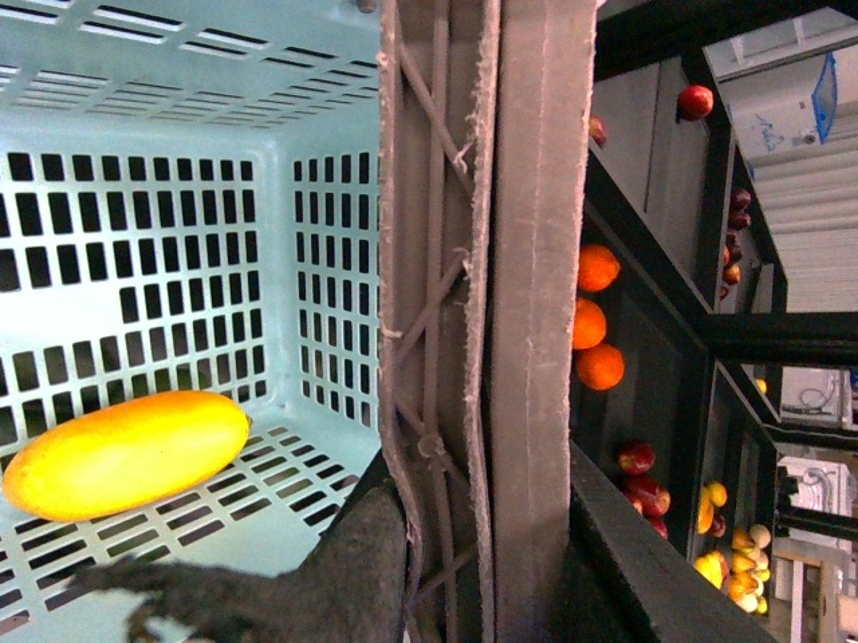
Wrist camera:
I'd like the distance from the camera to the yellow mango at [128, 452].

0.282 meters.

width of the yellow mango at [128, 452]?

0.057 meters.

